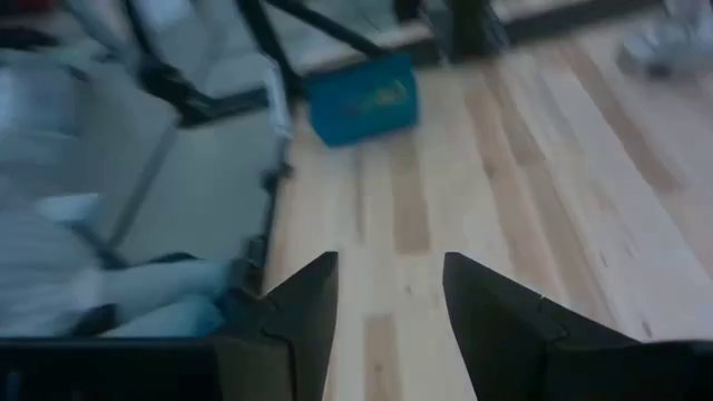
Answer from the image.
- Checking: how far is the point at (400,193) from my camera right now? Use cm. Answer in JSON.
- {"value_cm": 52.7}
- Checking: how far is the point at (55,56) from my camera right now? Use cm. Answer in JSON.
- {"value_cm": 323.4}
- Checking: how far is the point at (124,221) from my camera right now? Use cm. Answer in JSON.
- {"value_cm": 201.7}
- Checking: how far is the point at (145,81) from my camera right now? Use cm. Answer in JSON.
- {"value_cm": 70.5}
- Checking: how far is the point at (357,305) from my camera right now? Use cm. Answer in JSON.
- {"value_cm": 44.0}
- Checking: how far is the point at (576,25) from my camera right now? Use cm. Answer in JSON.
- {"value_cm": 64.1}
